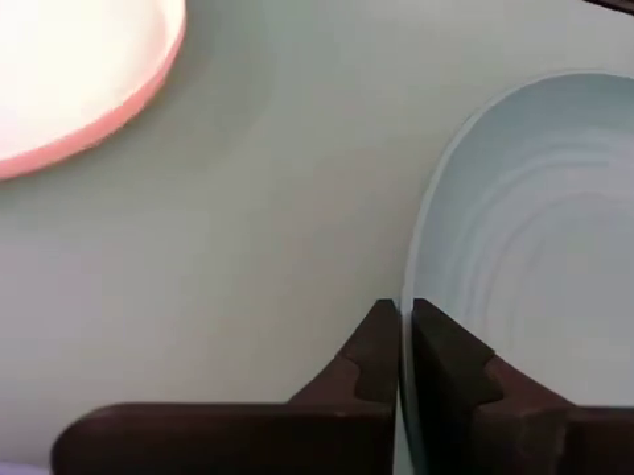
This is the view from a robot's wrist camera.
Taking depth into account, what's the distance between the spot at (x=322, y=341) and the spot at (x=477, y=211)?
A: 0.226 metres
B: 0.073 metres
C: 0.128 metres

B

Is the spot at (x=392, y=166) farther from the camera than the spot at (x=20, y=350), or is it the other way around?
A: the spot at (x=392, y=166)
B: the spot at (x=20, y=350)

A

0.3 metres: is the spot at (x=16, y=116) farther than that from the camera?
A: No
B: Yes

A

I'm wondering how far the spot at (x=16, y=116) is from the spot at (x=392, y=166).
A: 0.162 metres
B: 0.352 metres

A

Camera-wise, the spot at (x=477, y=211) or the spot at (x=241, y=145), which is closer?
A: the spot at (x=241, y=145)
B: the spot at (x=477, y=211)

B

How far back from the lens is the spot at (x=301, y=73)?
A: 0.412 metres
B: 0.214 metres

B

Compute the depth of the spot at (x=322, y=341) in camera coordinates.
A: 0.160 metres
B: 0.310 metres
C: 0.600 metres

A

